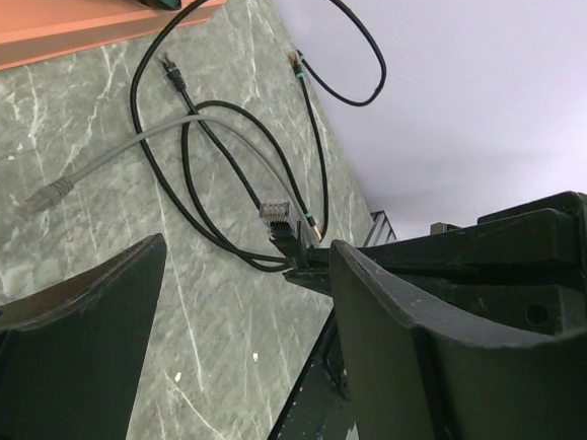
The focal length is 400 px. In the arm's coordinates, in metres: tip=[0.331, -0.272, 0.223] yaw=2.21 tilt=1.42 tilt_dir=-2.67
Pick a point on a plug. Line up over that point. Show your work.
Plug: at (276, 214)
Spot straight below the gripper: (25, 309)
Offset right in the image ≈ 0.003 m
Offset up in the image ≈ 0.010 m
Image right, in the arm's axes = (cos(yaw), sin(yaw)) = (cos(2.21), sin(2.21)) = (-0.597, 0.803)
Image up, in the arm's axes = (-sin(yaw), cos(yaw)) = (-0.803, -0.597)
Move = offset right × image right + offset up × image up = 0.003 × (-0.597, 0.803) + 0.010 × (-0.803, -0.597) = (-0.010, -0.004) m
New position = tip + move = (0.331, -0.272) + (-0.010, -0.004) = (0.321, -0.276) m
Distance to move = √((-0.010)² + (-0.004)²) = 0.011 m
Lined up already (within 0.02 m)? 0.011 < 0.02, so yes
